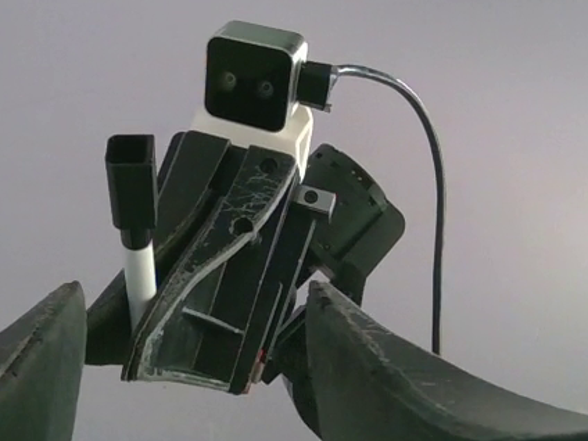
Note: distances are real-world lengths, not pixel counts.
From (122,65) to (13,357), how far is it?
0.695 m

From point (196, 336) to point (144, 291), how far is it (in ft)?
0.179

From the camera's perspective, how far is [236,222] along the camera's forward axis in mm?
233

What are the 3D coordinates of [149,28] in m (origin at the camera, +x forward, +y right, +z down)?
(0.739, -0.185, -0.244)

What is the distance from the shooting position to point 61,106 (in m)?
0.718

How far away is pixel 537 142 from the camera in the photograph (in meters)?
0.734

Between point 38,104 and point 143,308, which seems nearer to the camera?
point 143,308

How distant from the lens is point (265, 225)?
0.828 feet

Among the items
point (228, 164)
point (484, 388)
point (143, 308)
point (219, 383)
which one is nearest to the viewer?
point (484, 388)

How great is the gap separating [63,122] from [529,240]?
1.864ft

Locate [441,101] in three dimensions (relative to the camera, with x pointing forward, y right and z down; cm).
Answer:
(73.8, 17.0, -14.0)

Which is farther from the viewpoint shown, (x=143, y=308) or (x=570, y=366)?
(x=570, y=366)

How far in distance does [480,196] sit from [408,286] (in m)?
0.134

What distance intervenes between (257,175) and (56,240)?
52.3 cm

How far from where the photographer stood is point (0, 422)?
0.263 feet

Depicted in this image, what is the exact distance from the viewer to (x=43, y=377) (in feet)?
0.337

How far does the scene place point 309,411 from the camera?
317mm

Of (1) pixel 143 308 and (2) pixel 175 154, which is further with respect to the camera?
(2) pixel 175 154

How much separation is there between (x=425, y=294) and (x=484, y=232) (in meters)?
0.100

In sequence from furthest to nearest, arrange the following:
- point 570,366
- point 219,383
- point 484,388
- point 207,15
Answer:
point 207,15
point 570,366
point 219,383
point 484,388

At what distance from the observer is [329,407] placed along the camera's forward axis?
12.5 centimetres

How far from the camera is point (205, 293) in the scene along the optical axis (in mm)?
234

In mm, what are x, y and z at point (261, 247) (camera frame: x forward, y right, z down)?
(250, -14, 11)
